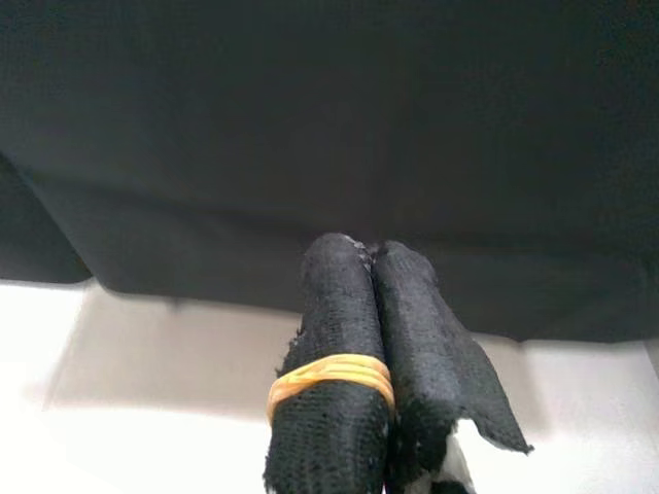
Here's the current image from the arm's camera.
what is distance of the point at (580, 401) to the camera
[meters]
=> 0.834
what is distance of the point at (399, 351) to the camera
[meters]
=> 0.062
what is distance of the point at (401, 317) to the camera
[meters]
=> 0.066
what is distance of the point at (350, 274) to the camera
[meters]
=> 0.075
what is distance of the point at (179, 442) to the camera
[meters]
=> 0.657
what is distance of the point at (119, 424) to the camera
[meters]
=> 0.655
